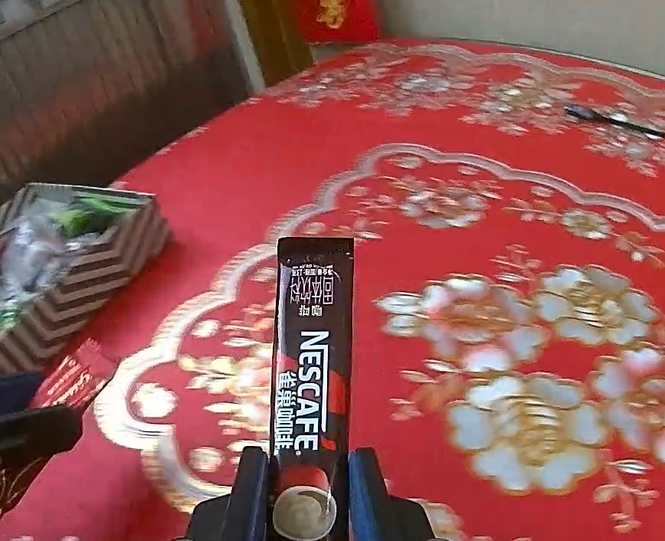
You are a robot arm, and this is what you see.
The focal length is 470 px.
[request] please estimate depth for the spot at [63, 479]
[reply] 0.178 m.
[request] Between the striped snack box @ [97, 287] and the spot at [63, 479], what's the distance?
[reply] 0.121 m.
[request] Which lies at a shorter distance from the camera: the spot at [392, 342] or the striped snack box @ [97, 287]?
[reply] The spot at [392, 342].
